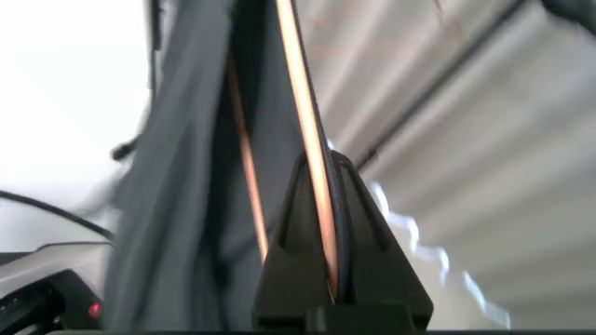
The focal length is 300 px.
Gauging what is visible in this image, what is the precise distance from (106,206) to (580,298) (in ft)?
5.908

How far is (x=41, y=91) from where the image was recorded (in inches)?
48.07

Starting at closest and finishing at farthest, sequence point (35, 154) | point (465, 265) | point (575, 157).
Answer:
1. point (575, 157)
2. point (35, 154)
3. point (465, 265)

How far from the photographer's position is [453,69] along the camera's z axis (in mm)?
990

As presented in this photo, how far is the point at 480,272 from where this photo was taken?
1.345 m

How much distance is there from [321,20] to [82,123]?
41.67 inches

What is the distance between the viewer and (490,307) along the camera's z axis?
1422 millimetres

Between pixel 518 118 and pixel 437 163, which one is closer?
pixel 518 118

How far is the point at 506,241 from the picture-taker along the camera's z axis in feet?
3.867

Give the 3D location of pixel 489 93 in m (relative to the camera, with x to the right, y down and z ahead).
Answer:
(0.622, -0.238, 0.959)

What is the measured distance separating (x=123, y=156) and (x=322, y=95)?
2.901ft

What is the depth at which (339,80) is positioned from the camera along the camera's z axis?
1.320m

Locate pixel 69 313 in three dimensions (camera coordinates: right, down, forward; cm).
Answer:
(-55.0, 35.5, 72.7)

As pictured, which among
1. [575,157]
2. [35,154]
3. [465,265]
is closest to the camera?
[575,157]

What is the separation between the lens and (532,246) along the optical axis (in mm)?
1113

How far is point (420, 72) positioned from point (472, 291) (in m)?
1.095

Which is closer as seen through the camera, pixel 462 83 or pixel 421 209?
pixel 462 83

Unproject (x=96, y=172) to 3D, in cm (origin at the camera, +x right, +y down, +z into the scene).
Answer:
(-75.6, 1.8, 114.0)

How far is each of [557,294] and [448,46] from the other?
3.482 feet

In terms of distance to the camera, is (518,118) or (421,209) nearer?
(518,118)

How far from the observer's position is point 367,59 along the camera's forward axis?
1.186 meters

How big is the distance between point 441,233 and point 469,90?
679 millimetres

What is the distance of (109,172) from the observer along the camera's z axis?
115.5 cm
